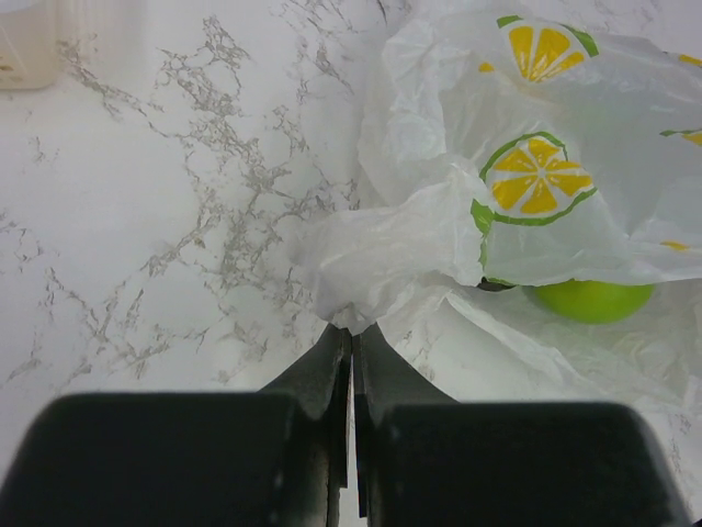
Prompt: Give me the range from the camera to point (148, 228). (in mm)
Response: 279 millimetres

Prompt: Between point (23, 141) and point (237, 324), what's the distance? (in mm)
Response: 183 millimetres

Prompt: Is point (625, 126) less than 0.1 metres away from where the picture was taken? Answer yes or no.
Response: no

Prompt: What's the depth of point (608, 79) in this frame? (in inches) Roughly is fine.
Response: 11 inches

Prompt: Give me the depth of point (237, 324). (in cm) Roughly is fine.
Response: 28 centimetres

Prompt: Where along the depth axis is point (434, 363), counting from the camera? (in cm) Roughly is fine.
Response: 30 centimetres

